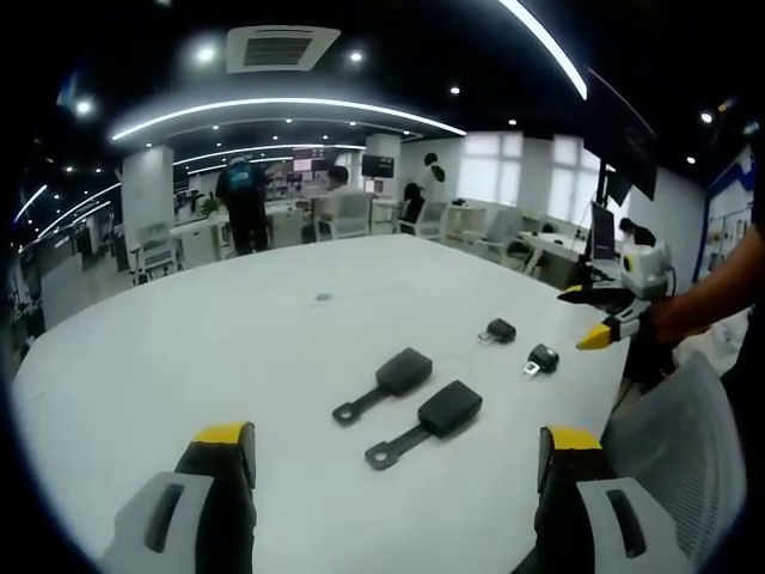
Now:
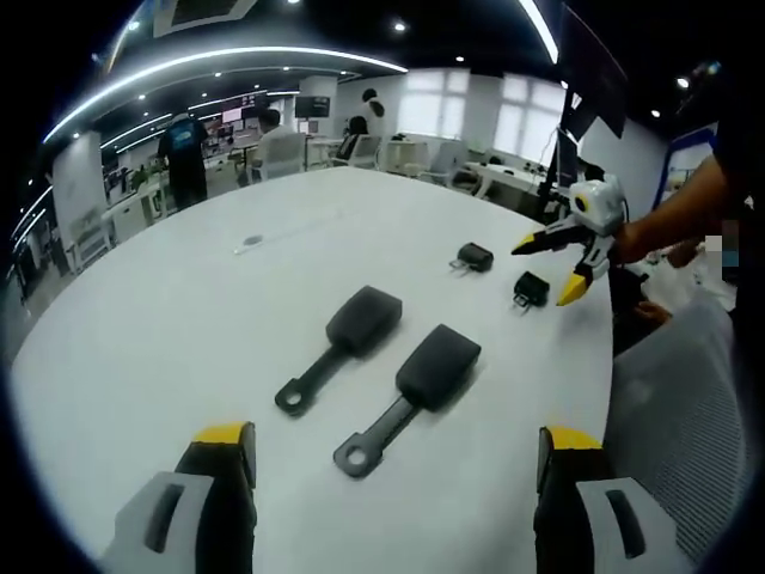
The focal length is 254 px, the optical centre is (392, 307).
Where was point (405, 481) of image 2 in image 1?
[410, 478]
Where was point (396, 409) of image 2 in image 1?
[414, 432]
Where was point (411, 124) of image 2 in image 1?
[471, 189]
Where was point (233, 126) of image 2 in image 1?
[302, 174]
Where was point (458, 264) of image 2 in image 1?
[485, 337]
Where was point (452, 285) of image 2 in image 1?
[477, 353]
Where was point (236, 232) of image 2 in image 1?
[306, 287]
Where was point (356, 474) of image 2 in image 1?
[379, 467]
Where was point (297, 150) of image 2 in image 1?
[363, 208]
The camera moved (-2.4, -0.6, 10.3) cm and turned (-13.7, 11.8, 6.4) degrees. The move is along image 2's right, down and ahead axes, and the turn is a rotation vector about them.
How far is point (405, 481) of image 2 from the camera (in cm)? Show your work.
In image 1: (410, 478)
Lens distortion: too large to triangulate
Depth by eye: about 15.2 cm
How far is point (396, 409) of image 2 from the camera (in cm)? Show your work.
In image 1: (414, 432)
Lens distortion: too large to triangulate
Depth by eye: about 19.3 cm
